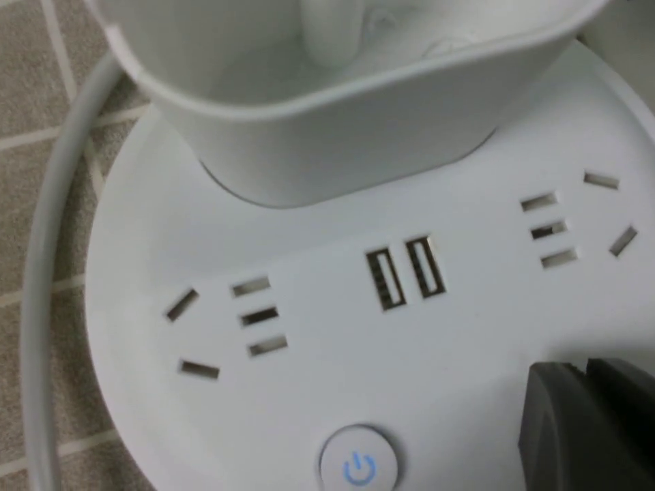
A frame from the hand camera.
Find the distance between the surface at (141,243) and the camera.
13.0 cm

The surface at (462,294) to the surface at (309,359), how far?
3.4 cm

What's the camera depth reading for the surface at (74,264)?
15.0 cm

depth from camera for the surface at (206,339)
12.6 cm

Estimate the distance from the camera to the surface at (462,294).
12.7 cm

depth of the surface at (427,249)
12.8 cm

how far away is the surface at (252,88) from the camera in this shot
13.5 cm

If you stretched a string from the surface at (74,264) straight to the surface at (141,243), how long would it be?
3.0 cm

